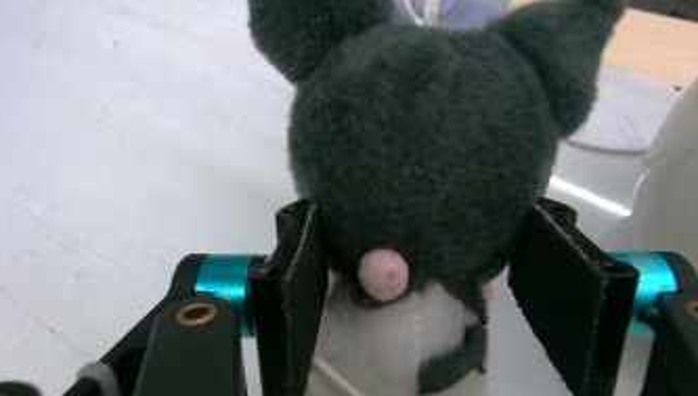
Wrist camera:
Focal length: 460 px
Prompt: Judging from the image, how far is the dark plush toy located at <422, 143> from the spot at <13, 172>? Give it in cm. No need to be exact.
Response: About 26 cm

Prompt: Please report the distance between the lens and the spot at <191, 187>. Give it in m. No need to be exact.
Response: About 0.23 m

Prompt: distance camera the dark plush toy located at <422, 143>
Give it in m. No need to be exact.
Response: About 0.08 m

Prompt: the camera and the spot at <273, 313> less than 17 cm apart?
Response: Yep

